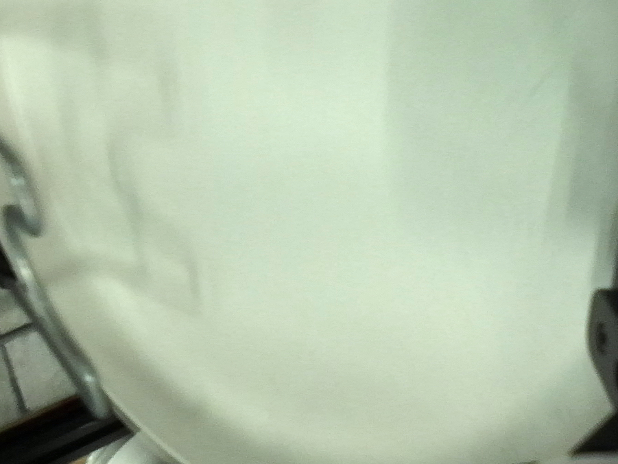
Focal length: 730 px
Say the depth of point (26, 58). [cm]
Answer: 25 centimeters.
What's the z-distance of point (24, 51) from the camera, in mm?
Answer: 253 millimeters.
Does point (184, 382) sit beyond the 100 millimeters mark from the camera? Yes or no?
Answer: Yes.
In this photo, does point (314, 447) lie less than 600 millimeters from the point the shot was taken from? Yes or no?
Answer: Yes.
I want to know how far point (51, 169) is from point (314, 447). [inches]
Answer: 5 inches.
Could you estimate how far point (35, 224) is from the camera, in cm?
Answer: 27 centimeters.
